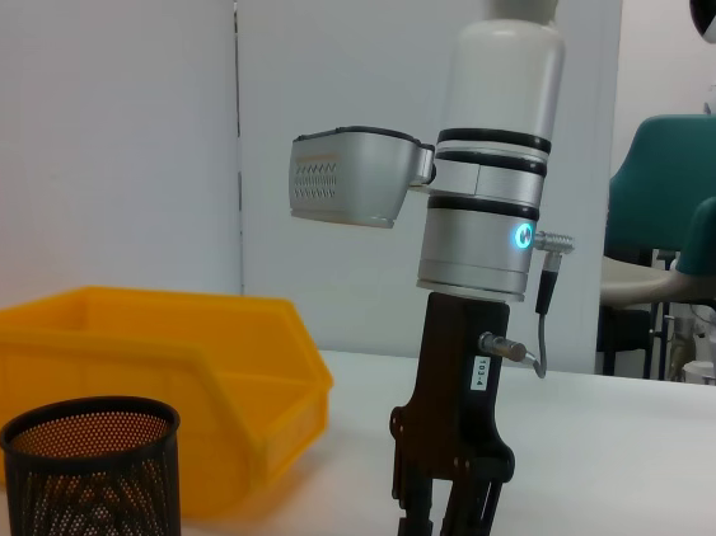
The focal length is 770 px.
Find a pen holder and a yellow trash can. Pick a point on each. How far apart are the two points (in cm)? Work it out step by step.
Pen holder: at (90, 462), depth ~ 33.5 cm
Yellow trash can: at (235, 362), depth ~ 59.5 cm
Offset in the image plane ~ 4.3 cm
Depth offset = 59.5 - 33.5 = 26.0 cm
Distance = sqrt(offset in the image plane**2 + depth offset**2) = sqrt(4.3**2 + 26.0**2) = 26.4 cm
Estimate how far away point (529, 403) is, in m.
0.71
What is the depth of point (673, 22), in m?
2.12
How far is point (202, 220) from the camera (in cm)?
82.7
